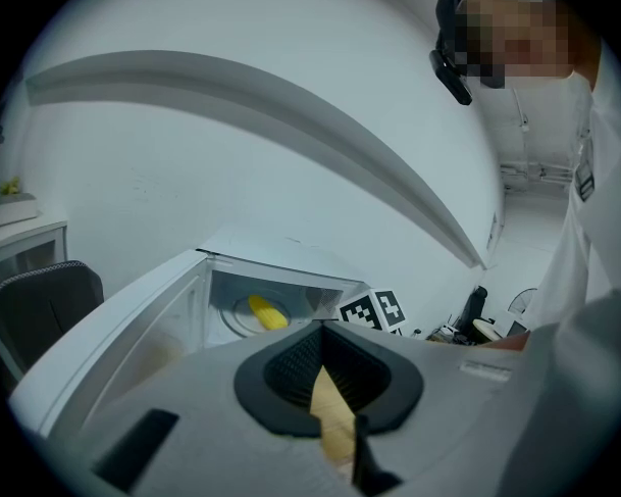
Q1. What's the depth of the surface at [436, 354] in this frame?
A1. Around 5.2 cm

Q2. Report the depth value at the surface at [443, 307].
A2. Around 150.8 cm

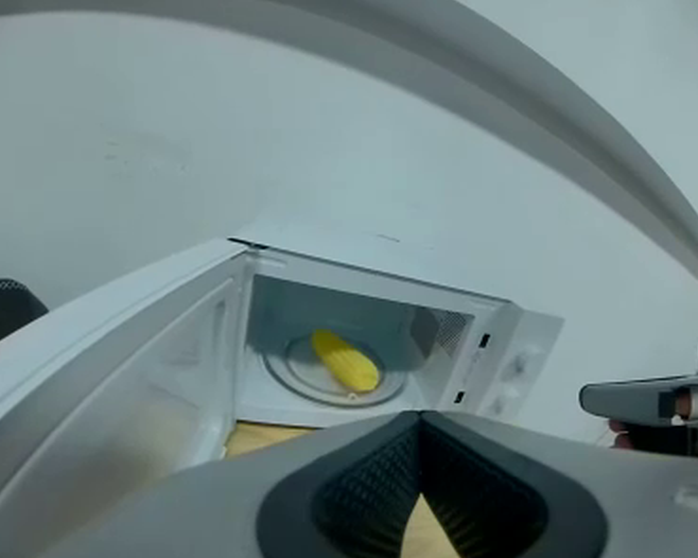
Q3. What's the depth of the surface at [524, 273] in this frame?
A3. Around 74.9 cm

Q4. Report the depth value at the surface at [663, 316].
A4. Around 91.1 cm

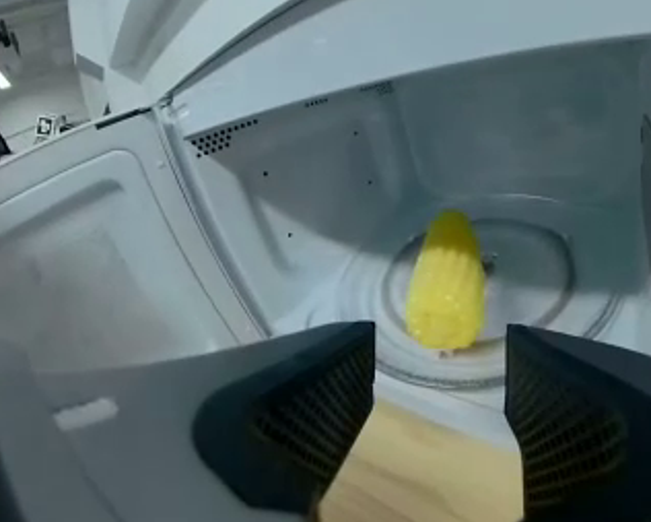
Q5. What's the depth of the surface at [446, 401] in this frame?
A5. Around 18.3 cm

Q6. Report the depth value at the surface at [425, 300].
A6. Around 18.5 cm

